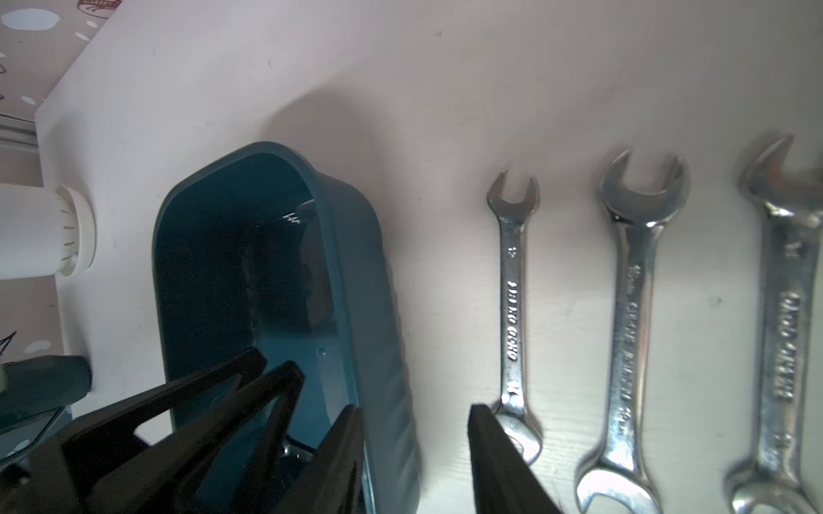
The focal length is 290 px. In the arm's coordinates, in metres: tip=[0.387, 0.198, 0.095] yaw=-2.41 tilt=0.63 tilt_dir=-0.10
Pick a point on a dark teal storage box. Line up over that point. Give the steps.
Dark teal storage box: at (270, 263)
Spot straight below the gripper: (474, 346)
Gap right in the picture ≈ -0.167 m
Gap up in the picture ≈ 0.042 m
Picture right, in the arm's axes = (cos(yaw), sin(yaw)) = (cos(-2.41), sin(-2.41)) = (-0.744, -0.668)
Picture up, in the arm's axes = (-sin(yaw), cos(yaw)) = (0.668, -0.744)
Move = gap right × picture right + gap up × picture up = -0.167 × (-0.744, -0.668) + 0.042 × (0.668, -0.744) = (0.152, 0.080) m
New position = tip + move = (0.387, 0.198) + (0.152, 0.080) = (0.539, 0.278) m
Distance to move = √(0.152² + 0.080²) = 0.172 m
Lined up before the move (within 0.02 m)? 0.172 ≥ 0.02, so no
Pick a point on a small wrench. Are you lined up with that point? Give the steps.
Small wrench: at (512, 215)
Spot straight below the gripper: (474, 346)
Gap right in the picture ≈ 0.020 m
Gap up in the picture ≈ 0.070 m
Picture right, in the arm's axes = (cos(yaw), sin(yaw)) = (cos(-2.41), sin(-2.41)) = (-0.744, -0.668)
Picture up, in the arm's axes = (-sin(yaw), cos(yaw)) = (0.668, -0.744)
Move = gap right × picture right + gap up × picture up = 0.020 × (-0.744, -0.668) + 0.070 × (0.668, -0.744) = (0.032, -0.065) m
New position = tip + move = (0.387, 0.198) + (0.032, -0.065) = (0.419, 0.133) m
Distance to move = √(0.032² + (-0.065)²) = 0.072 m
Lined up (within 0.02 m)? 0.072 ≥ 0.02, so no
